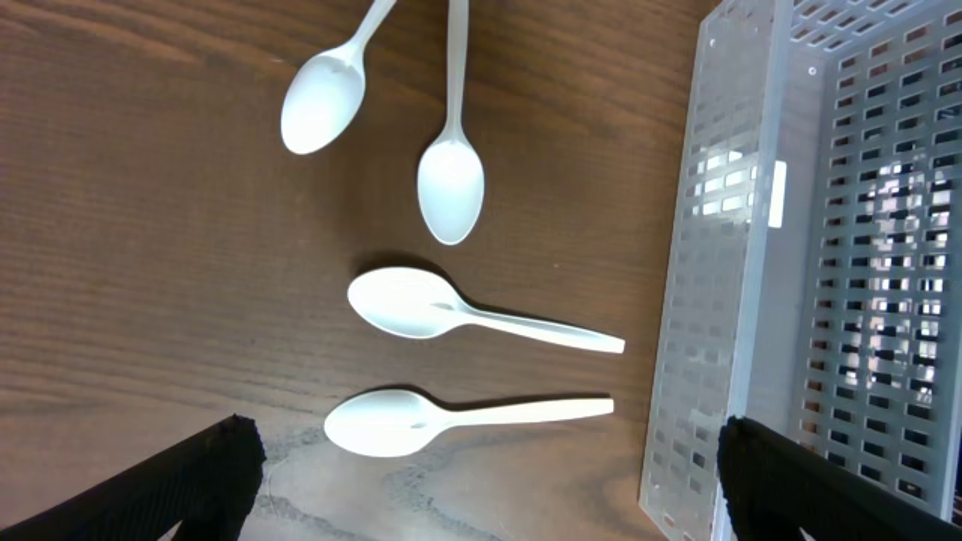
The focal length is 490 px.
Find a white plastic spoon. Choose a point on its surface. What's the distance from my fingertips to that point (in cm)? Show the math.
Where the fingertips would meet: at (479, 444), depth ≈ 9.5 cm
White plastic spoon: at (325, 92), depth ≈ 26.2 cm
Forward = object depth − fingertip depth = 26.2 − 9.5 = 16.7 cm
Right of the fingertips ≈ -8.5 cm
Down from the fingertips ≈ -13.0 cm
Straight-line distance = √(forward² + right² + down²) = √(16.7² + (-8.5)² + (-13.0)²) = 22.8 cm
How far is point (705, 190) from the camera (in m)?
0.28
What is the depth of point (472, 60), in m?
0.28
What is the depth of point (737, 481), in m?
0.09
